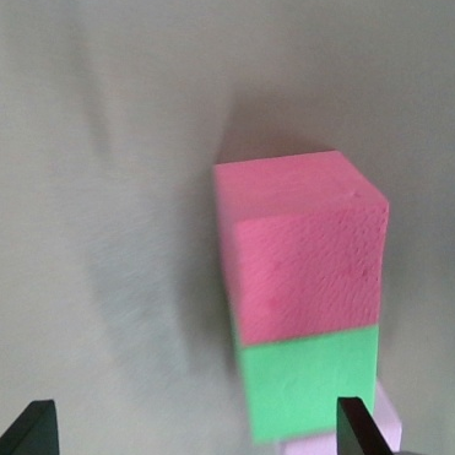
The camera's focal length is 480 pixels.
the pink block at (303, 220) left or right of hand: Right
